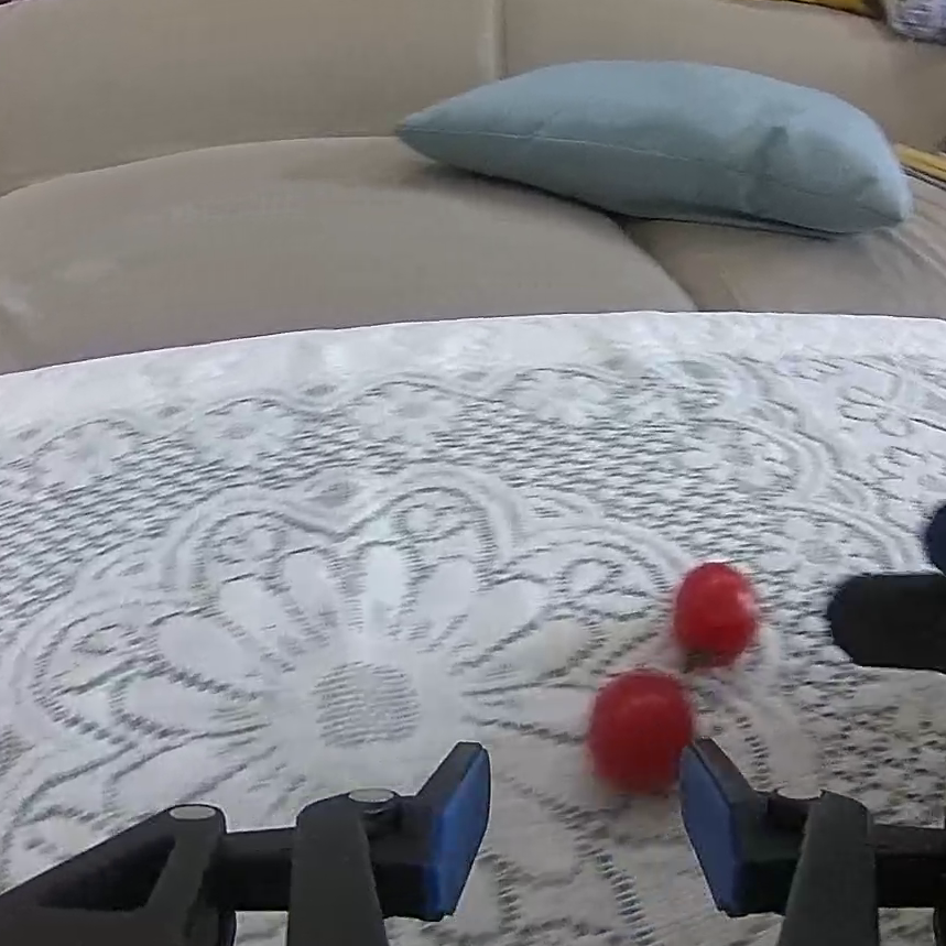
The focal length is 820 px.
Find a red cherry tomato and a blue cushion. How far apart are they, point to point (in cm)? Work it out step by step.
Red cherry tomato: at (638, 731), depth ≈ 20.6 cm
Blue cushion: at (632, 140), depth ≈ 63.0 cm
Offset across the image ≈ 40.2 cm
Depth offset = 63.0 - 20.6 = 42.4 cm
Total distance = √(offset across the image² + depth offset²) = √(40.2² + 42.4²) = 58.4 cm
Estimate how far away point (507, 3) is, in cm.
98.2
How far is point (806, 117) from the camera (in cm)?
62.9
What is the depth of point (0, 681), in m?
0.213
